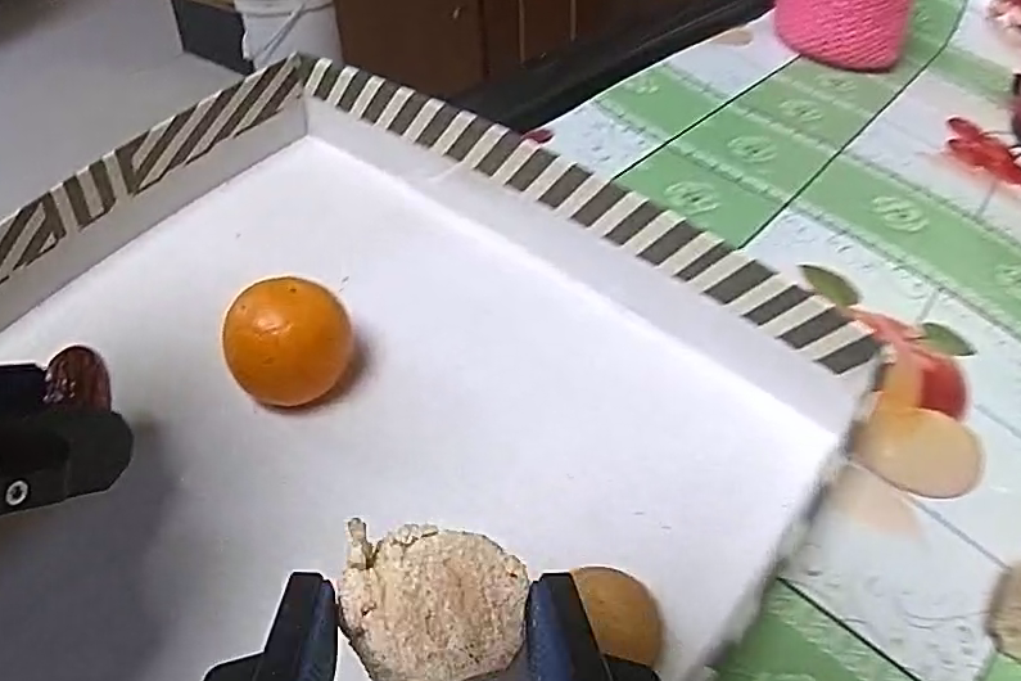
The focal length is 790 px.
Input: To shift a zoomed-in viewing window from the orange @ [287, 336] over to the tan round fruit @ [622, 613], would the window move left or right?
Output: right
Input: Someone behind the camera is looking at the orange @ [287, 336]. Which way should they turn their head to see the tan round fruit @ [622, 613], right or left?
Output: right
